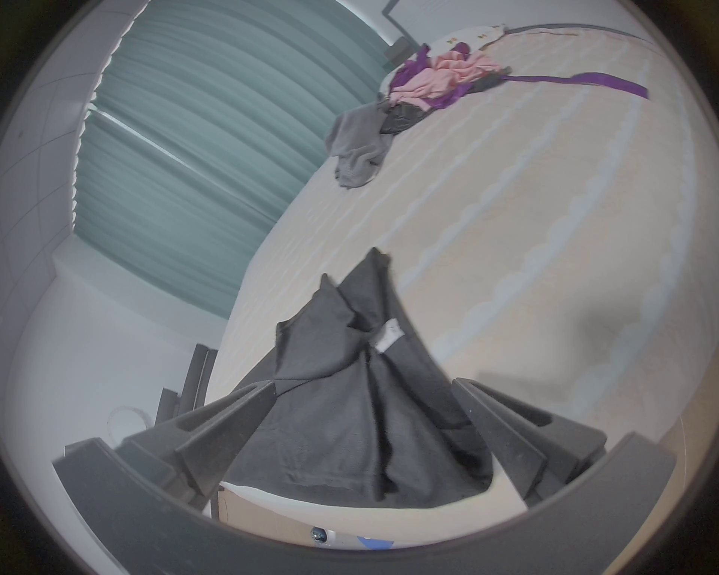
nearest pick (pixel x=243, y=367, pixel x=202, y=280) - Pixel x=243, y=367.
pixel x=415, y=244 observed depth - 19 cm.
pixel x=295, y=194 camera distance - 149 cm.
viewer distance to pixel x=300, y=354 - 23 cm.
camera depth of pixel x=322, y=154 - 131 cm.
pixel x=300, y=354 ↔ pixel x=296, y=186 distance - 159 cm.
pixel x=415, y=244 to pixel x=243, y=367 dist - 49 cm.
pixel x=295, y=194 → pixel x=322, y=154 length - 40 cm.
